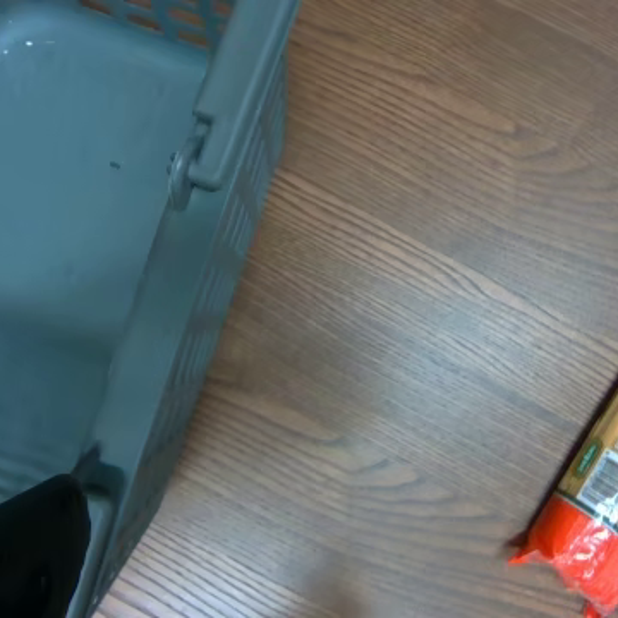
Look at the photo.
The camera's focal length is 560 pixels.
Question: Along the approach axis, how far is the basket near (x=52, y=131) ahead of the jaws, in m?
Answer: That'd be 0.358 metres.

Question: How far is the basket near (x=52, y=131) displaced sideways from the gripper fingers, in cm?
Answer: For the basket near (x=52, y=131): 24.0 centimetres to the left.

